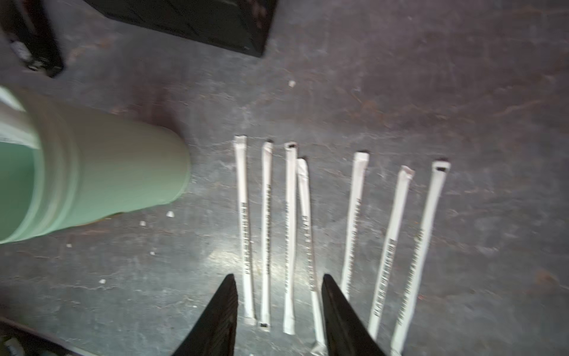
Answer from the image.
For my depth test, please say which of point 87,311 and point 468,115 is the farther object. -> point 87,311
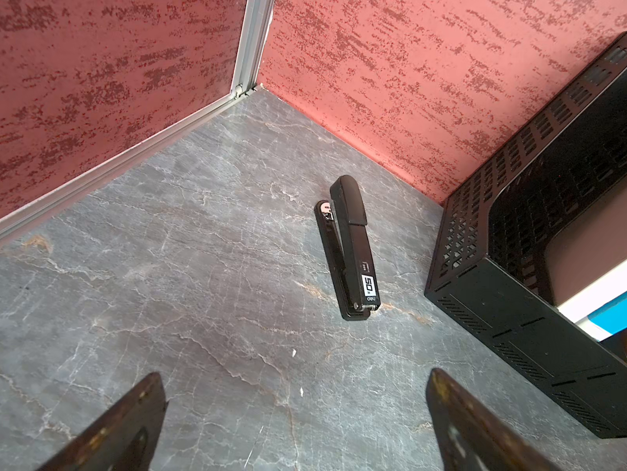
For my depth test, please say which of point 159,239 and point 531,194 is the farther object. -> point 531,194
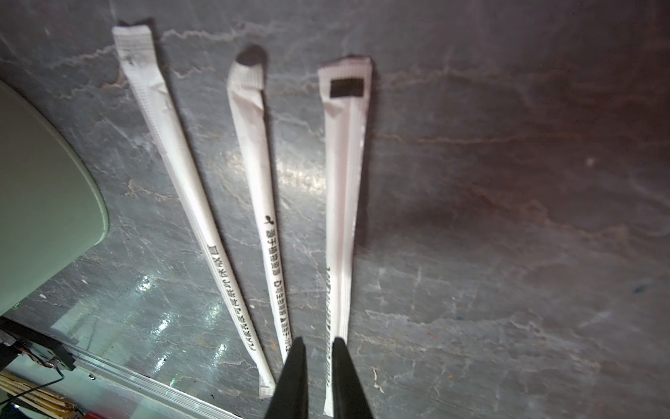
For my depth test, please say which of point 450,380 and point 285,93 is the farther object. -> point 450,380
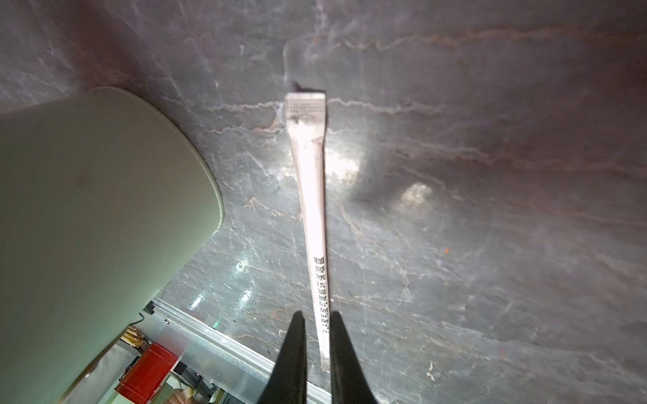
For my depth test, please say which of point 210,78 and point 192,150 is the farther object. -> point 192,150
